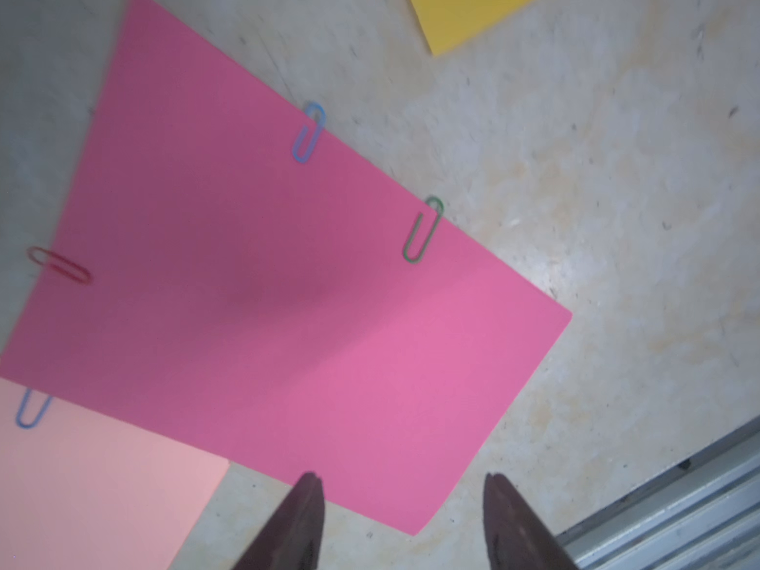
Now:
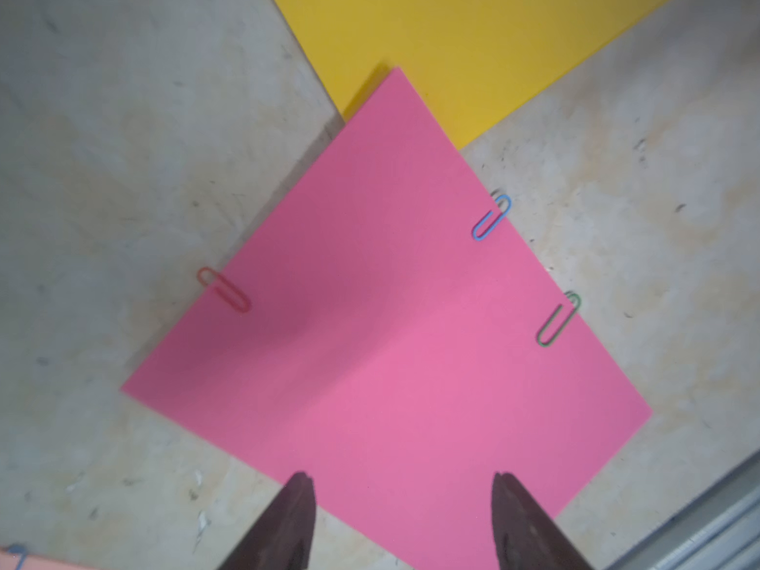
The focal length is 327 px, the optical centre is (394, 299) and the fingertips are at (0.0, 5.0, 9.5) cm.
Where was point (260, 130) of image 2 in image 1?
out of view
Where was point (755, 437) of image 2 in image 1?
out of view
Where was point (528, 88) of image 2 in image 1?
out of view
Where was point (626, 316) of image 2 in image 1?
[664, 226]
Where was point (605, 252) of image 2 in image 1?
[646, 152]
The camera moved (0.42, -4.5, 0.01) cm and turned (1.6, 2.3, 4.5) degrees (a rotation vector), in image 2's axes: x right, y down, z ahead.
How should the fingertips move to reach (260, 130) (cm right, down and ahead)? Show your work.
Same point in image 1: out of view, so can't triangulate
Depth by eye ≈ 11.1 cm
Right of the camera ≈ -4.5 cm
Down from the camera ≈ -5.4 cm
Offset = (right, down, depth) − fingertips = (-4.5, -5.4, 11.1) − (0.0, 5.0, 9.5) = (-4.5, -10.4, 1.6) cm
Between the fingers? no
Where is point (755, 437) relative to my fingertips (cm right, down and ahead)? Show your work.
Same point in image 1: out of view, so can't triangulate
Depth by eye ≈ 20.0 cm
Right of the camera ≈ 22.2 cm
Down from the camera ≈ 7.9 cm
Offset = (right, down, depth) − fingertips = (22.2, 7.9, 20.0) − (0.0, 5.0, 9.5) = (22.2, 2.9, 10.5) cm
Between the fingers? no
